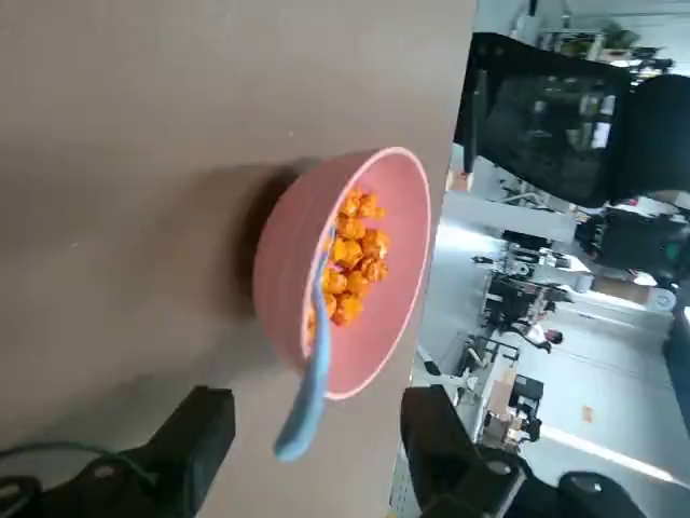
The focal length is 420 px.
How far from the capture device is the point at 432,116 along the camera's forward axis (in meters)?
0.398

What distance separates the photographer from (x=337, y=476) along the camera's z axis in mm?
417

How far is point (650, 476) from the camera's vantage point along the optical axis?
5244mm

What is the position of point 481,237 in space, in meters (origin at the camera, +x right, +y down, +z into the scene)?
(1.671, -0.320, 5.239)

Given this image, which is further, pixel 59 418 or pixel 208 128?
pixel 208 128

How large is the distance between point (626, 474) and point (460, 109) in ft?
20.513

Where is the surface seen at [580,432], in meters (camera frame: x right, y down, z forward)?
(3.276, 2.381, 5.833)

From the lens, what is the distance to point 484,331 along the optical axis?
689.6cm

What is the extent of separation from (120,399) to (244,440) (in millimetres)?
106

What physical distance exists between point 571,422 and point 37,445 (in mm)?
7084

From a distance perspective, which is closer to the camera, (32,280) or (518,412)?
(32,280)

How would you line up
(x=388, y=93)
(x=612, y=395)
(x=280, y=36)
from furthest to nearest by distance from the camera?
(x=612, y=395), (x=388, y=93), (x=280, y=36)

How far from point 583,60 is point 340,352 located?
1.284 metres

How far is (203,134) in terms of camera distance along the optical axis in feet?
0.556

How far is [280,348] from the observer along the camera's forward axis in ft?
0.623

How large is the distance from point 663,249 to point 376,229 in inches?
72.05

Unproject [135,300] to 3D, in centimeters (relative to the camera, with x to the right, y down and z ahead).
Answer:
(-8.3, 1.4, 16.1)

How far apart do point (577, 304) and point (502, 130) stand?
788.4 centimetres

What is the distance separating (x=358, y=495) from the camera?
501mm

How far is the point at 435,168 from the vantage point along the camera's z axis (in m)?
0.445

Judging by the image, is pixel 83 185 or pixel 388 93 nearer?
pixel 83 185

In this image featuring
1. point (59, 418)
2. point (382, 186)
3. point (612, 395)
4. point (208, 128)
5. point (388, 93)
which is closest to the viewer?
point (59, 418)

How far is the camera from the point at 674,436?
576.6 centimetres
